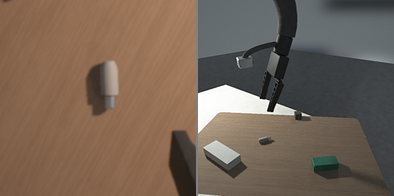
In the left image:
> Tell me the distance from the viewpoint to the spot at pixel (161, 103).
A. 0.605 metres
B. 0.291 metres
B. 0.291 metres
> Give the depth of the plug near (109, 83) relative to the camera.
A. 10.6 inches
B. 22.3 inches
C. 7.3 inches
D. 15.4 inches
A. 10.6 inches
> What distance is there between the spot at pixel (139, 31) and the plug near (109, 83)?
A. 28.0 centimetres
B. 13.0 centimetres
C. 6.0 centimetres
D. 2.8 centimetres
C. 6.0 centimetres
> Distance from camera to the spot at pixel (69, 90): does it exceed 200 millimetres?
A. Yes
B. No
A. Yes
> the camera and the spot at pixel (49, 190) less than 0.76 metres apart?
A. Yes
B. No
A. Yes
